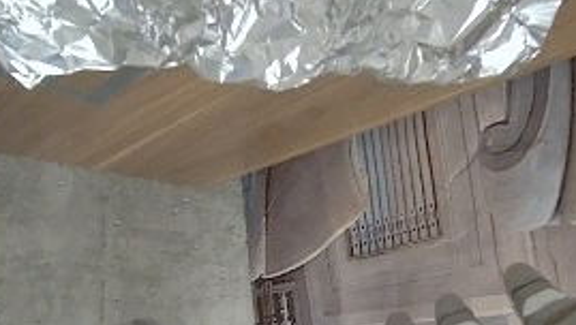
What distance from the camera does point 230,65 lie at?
0.685ft

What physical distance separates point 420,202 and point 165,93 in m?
0.277

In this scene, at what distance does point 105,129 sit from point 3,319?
0.815 ft

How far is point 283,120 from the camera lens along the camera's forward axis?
0.531 metres

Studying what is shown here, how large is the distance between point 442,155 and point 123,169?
43.2 centimetres

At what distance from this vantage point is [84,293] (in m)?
0.643

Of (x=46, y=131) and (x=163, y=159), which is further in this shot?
(x=163, y=159)

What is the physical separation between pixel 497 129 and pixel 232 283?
48.3 cm

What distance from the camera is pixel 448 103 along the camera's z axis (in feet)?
1.635

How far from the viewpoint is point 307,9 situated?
187 mm

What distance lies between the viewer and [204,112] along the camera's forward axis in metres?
0.509

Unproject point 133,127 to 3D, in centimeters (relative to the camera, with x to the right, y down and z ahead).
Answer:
(-16.2, -3.0, 54.8)

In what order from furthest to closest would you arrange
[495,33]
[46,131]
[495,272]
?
[46,131]
[495,272]
[495,33]

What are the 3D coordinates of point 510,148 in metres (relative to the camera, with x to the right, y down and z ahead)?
(0.214, -0.012, 0.444)

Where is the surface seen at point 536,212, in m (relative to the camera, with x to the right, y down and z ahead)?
(0.228, 0.042, 0.414)

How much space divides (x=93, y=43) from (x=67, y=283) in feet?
1.650

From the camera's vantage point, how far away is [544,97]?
428 mm

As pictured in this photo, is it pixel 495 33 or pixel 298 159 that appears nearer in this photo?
pixel 495 33

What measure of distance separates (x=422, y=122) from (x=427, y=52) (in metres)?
0.359

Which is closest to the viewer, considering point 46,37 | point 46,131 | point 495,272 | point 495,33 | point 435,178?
point 495,33

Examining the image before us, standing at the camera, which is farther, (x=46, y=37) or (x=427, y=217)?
(x=427, y=217)

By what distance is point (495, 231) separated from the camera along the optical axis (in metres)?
0.440

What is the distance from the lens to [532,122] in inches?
17.05
